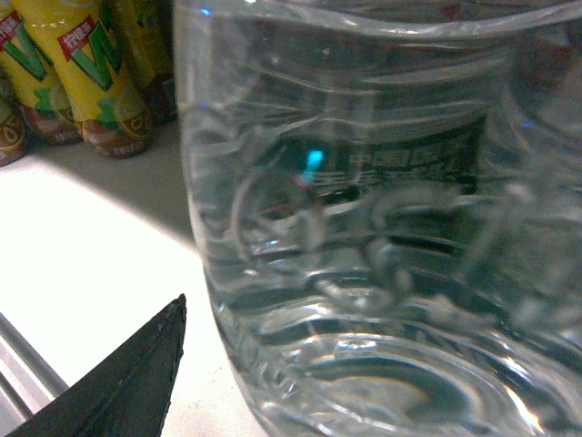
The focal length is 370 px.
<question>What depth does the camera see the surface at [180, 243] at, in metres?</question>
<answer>0.260</answer>
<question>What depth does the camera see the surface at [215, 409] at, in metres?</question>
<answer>0.171</answer>
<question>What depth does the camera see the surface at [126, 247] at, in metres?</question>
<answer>0.262</answer>
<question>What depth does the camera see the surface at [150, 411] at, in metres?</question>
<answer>0.081</answer>
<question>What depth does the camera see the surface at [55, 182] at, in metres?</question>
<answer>0.329</answer>
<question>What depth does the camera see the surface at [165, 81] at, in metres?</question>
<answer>0.361</answer>
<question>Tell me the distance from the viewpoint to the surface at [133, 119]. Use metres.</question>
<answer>0.329</answer>
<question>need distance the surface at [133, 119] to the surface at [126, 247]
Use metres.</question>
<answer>0.133</answer>
